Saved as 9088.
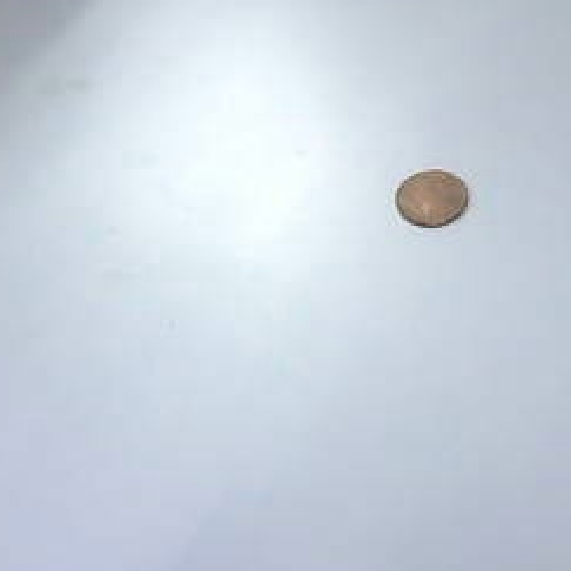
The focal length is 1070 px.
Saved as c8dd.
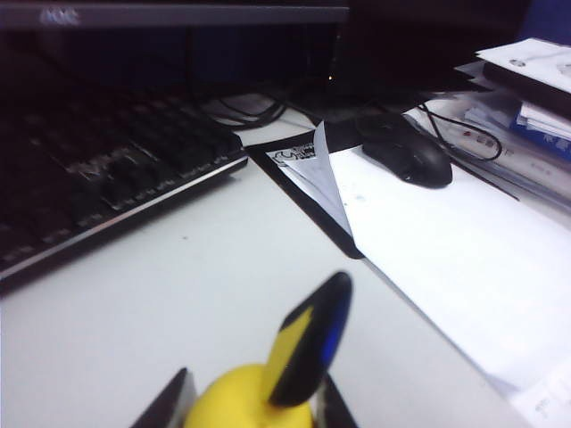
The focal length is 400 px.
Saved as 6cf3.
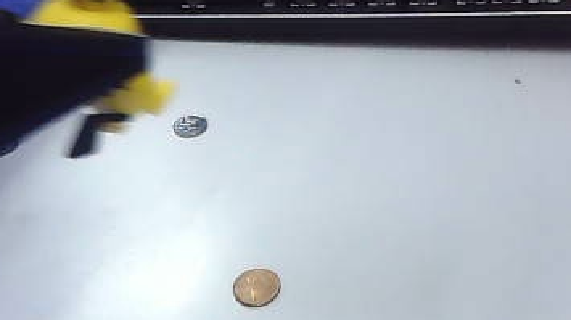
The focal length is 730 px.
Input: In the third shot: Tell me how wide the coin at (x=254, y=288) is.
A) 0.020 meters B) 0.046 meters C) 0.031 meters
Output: A) 0.020 meters
